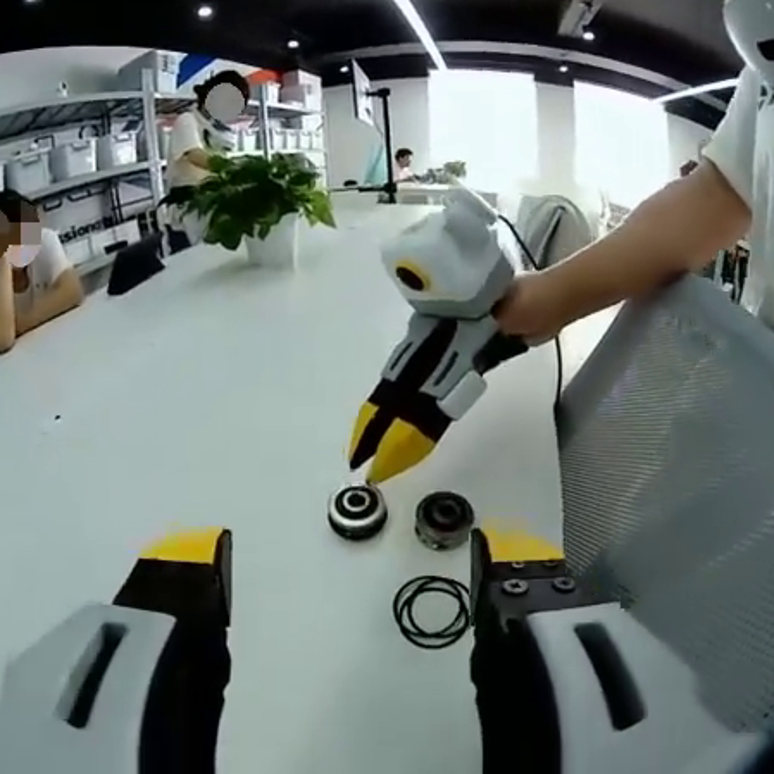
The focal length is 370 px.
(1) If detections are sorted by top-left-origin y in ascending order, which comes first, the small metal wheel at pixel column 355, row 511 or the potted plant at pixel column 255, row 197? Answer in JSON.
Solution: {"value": "the potted plant"}
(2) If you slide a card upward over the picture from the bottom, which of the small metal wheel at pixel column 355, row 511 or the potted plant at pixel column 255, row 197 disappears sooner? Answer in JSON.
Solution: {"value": "the small metal wheel"}
